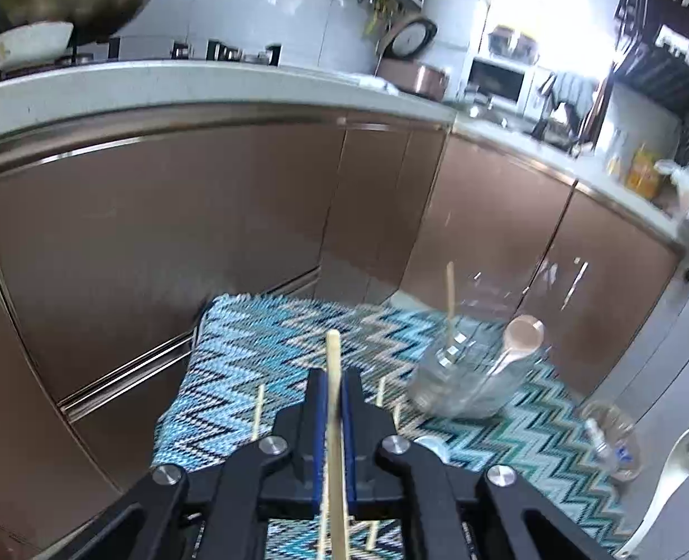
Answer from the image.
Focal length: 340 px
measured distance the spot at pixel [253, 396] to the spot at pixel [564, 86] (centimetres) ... 142
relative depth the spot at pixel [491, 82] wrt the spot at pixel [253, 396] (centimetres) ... 91
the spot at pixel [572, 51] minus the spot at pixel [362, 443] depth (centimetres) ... 100
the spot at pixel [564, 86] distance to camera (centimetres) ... 96
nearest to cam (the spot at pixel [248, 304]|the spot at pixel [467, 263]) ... spot at pixel [248, 304]
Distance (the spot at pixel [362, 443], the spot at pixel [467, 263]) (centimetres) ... 116
